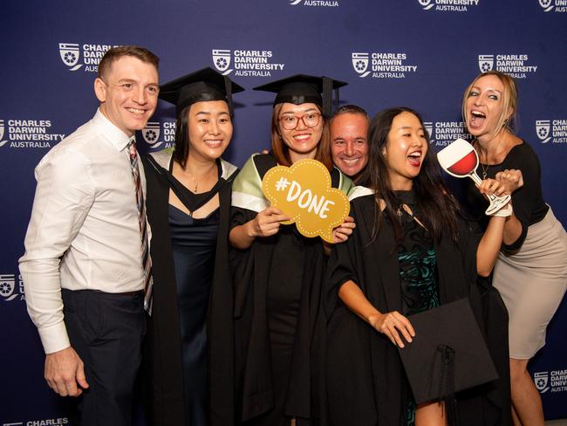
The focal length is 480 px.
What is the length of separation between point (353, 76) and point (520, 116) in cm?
122

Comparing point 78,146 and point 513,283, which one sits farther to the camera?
point 513,283

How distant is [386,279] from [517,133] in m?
1.97

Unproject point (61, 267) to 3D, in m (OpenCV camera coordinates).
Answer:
(-0.87, 0.21, 1.87)

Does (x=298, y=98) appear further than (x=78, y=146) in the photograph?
Yes

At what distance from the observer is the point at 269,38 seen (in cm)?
300

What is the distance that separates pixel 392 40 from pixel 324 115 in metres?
1.16

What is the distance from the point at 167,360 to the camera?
2.22m

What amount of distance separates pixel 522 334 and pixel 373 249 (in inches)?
47.8

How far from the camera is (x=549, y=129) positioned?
3.38 meters

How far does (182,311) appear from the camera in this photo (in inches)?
88.7

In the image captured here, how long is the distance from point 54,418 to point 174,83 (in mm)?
2199

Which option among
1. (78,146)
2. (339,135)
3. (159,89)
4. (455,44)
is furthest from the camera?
(455,44)

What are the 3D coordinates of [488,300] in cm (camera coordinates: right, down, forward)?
(96, 41, 225)

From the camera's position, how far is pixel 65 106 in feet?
9.28

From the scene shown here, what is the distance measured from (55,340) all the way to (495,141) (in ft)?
7.44

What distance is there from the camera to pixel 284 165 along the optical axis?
7.84ft

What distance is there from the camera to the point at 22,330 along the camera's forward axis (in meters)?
2.90

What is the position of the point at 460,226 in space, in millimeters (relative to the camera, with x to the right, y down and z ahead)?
(793, 61, 2148)

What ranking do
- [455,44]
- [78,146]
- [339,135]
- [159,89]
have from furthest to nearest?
[455,44]
[339,135]
[159,89]
[78,146]

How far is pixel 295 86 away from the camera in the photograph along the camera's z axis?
2350 millimetres

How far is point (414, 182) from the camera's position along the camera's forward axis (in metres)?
2.23

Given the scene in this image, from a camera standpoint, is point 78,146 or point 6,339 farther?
point 6,339
